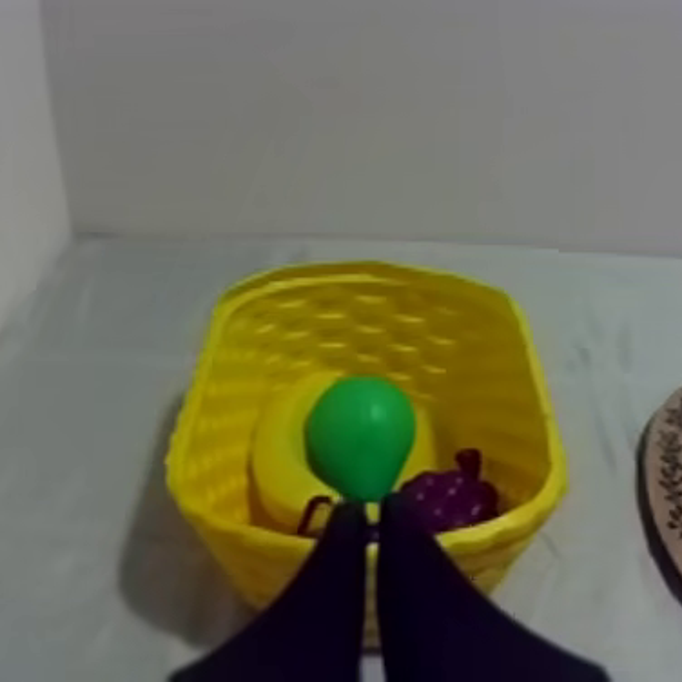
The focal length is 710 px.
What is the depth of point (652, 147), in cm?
64.4
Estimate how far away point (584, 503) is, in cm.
43.0
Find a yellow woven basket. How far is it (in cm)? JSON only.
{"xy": [412, 325], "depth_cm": 46.5}
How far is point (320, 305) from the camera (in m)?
0.459
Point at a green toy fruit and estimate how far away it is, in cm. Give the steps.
Pixel: (361, 418)
Opposite edges: (333, 486), (385, 381)
Size in pixels = √((385 - 333)² + (486 - 381)²) = 117 px
Physical size ≈ 7.0 cm
Distance from the camera = focal length × physical size / size in pixels = 710 × 7.0 / 117 = 42.5 cm
